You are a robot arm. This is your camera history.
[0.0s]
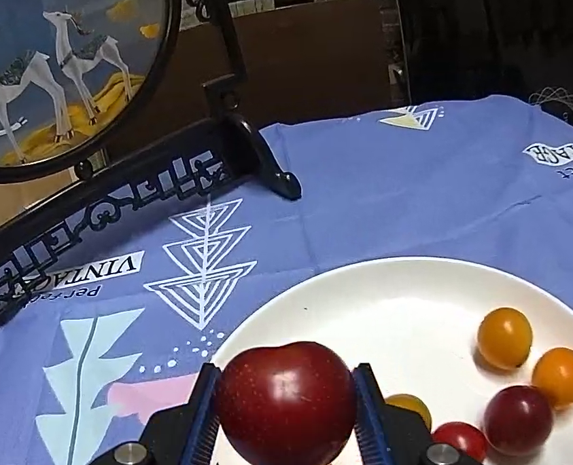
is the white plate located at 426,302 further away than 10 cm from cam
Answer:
Yes.
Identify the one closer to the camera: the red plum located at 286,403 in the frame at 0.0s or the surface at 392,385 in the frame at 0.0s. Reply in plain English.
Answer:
Looks like the red plum located at 286,403 in the frame at 0.0s.
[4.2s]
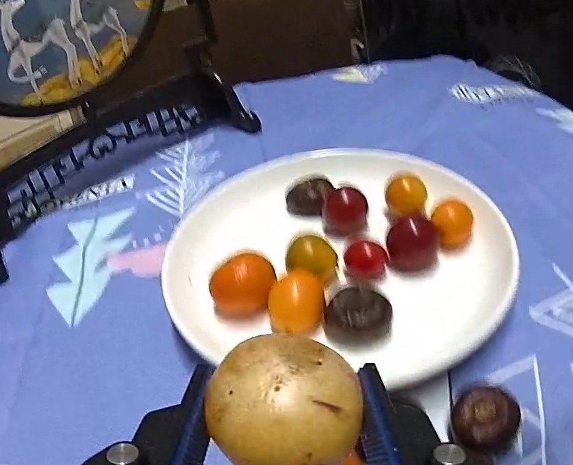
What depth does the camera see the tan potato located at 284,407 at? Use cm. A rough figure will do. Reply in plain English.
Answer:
Roughly 9 cm.
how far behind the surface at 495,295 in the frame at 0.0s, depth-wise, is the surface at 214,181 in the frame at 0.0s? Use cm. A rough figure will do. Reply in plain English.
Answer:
Close to 22 cm.
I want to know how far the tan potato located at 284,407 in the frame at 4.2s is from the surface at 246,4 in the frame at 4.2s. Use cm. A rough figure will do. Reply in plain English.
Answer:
I'd say 124 cm.
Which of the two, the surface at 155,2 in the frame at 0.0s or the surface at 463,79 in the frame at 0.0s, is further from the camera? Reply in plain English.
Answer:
It's the surface at 463,79 in the frame at 0.0s.
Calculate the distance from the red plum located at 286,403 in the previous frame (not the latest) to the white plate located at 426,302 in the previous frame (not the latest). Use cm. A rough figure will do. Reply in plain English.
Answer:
It's about 21 cm.
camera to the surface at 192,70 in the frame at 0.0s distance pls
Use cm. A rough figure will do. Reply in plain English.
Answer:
The depth is 106 cm.
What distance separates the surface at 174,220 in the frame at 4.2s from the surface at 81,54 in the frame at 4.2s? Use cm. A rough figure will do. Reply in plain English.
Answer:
My estimate is 25 cm.
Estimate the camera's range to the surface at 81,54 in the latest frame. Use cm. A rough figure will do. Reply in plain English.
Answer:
Depth: 43 cm.
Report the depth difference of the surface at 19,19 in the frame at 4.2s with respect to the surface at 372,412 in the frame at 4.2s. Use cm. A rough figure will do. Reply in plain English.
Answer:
It's 27 cm farther away.
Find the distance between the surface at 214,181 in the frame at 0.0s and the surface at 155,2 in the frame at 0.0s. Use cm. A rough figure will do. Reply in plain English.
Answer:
Roughly 21 cm in a straight line.
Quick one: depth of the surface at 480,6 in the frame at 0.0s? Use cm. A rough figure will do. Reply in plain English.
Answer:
Depth: 93 cm.
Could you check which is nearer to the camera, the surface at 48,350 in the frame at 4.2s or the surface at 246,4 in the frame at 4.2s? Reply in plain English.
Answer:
the surface at 48,350 in the frame at 4.2s
